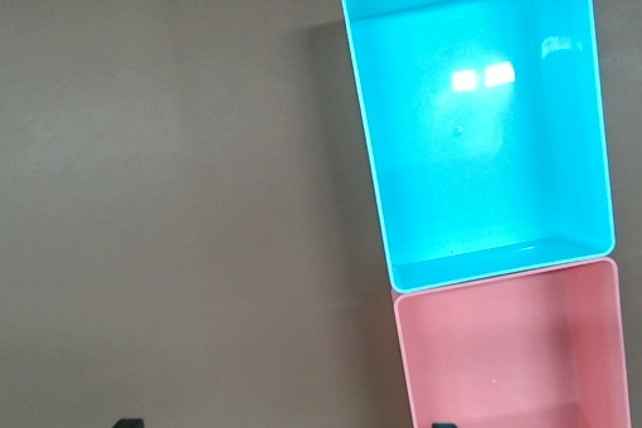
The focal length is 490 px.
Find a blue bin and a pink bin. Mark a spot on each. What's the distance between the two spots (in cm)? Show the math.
Blue bin: at (473, 45), depth: about 57.7 cm
Pink bin: at (515, 358), depth: about 63.6 cm
Gap in the image plane: about 39.1 cm
Depth gap = 63.6 - 57.7 = 5.9 cm
Distance = sqrt(gap in the image plane^2 + depth gap^2) = sqrt(39.1^2 + 5.9^2) = 39.5 cm
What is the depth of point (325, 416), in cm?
64.6
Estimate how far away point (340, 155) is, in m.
0.593
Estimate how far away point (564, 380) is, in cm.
64.2
